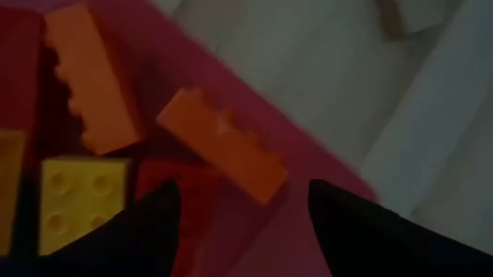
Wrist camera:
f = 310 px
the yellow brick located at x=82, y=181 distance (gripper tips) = 66 mm
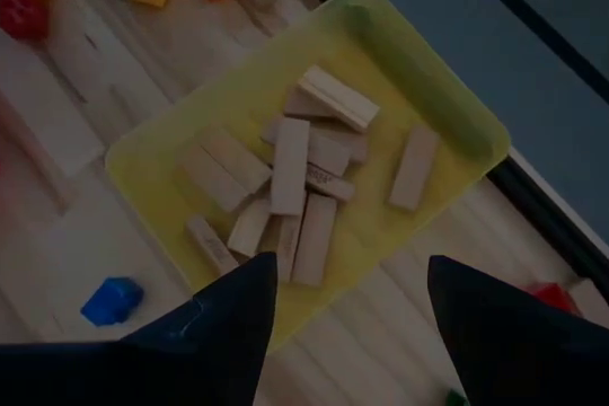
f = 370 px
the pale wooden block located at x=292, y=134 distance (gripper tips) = 203 mm
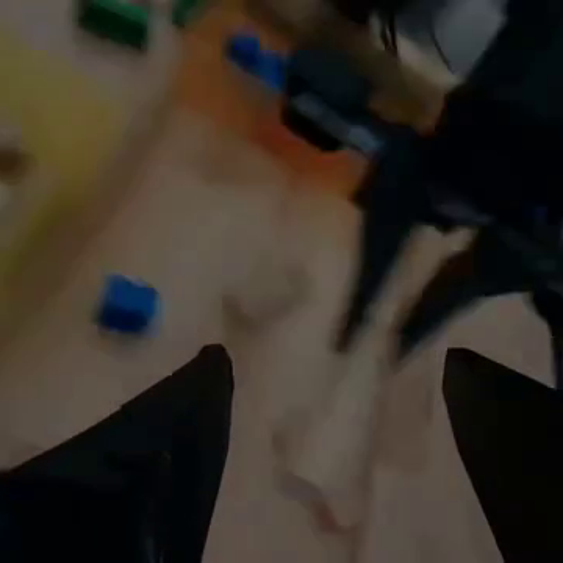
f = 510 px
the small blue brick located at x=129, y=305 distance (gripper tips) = 229 mm
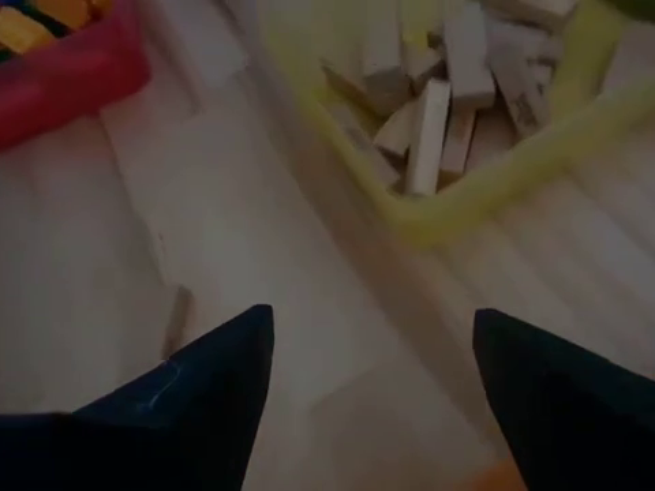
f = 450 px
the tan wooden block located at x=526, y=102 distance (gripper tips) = 210 mm
